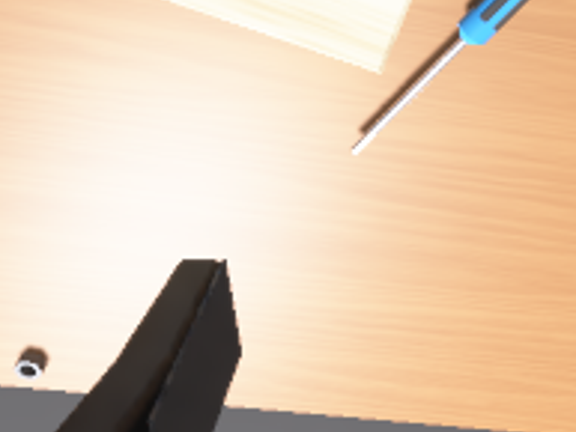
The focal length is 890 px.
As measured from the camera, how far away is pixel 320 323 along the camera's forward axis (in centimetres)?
36.5

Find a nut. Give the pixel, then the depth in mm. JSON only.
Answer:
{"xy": [31, 364], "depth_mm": 390}

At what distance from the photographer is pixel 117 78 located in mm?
312

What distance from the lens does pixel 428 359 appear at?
1.214ft

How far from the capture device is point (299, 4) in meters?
0.219

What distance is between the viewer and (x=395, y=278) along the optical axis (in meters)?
0.347
